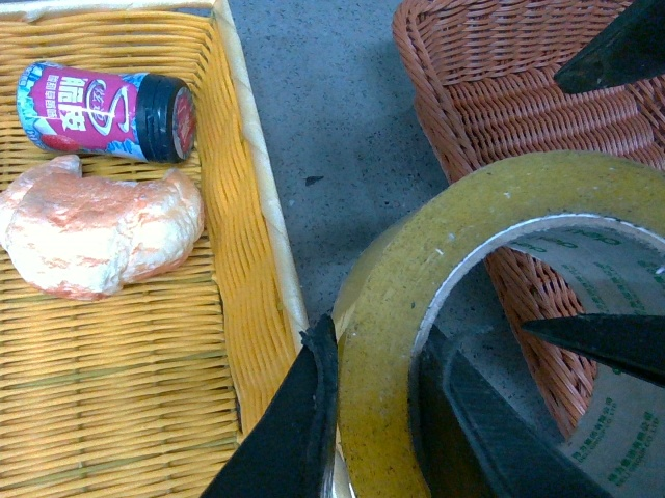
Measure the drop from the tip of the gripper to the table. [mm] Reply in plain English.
To bring its tips level with the table, the hand must descend 138 millimetres.
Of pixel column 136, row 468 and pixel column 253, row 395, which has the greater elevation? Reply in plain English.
Of pixel column 136, row 468 and pixel column 253, row 395, pixel column 253, row 395 is higher.
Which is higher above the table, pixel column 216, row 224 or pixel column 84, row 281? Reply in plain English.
The one that's higher is pixel column 84, row 281.
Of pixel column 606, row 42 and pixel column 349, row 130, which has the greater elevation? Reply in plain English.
The one that's higher is pixel column 606, row 42.
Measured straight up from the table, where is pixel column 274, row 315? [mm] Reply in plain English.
Relative to the table, the height of pixel column 274, row 315 is 58 millimetres.
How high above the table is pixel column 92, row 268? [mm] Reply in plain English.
Relative to the table, the height of pixel column 92, row 268 is 48 millimetres.
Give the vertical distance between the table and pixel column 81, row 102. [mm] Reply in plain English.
Pixel column 81, row 102 is 53 millimetres above the table.
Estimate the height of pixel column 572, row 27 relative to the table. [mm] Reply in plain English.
Pixel column 572, row 27 is 42 millimetres above the table.
